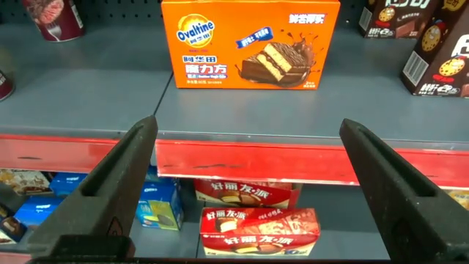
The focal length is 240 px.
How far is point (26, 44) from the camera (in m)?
0.41
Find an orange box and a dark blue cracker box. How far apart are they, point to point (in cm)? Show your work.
Orange box: pixel (250, 44), depth ≈ 25.8 cm
Dark blue cracker box: pixel (158, 213), depth ≈ 52.6 cm
Gap in the image plane ≈ 32.9 cm
Depth gap = 52.6 - 25.8 = 26.8 cm
Total distance = √(gap in the image plane² + depth gap²) = √(32.9² + 26.8²) = 42.4 cm
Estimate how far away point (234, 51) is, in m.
0.27
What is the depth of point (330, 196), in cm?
62.3
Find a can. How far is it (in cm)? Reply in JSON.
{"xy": [54, 15], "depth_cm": 38.3}
